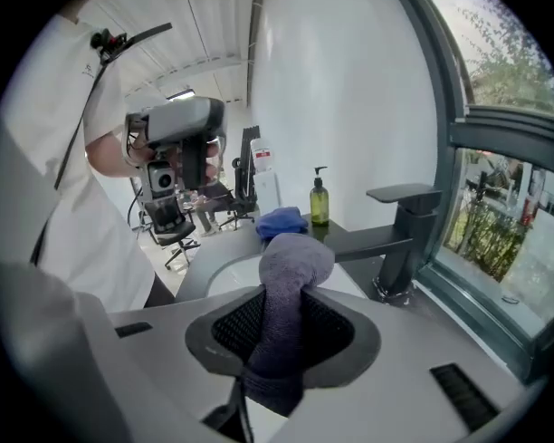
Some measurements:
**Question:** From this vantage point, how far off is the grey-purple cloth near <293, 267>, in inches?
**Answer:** 4.1 inches

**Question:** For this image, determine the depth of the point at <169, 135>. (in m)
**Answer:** 0.092 meters

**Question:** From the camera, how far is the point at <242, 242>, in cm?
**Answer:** 43.9 centimeters

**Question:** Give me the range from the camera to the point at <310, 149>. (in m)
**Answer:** 0.672 meters

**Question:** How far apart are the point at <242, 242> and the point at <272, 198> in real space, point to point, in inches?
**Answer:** 58.7 inches

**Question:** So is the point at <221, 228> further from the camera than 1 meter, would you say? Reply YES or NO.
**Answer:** YES

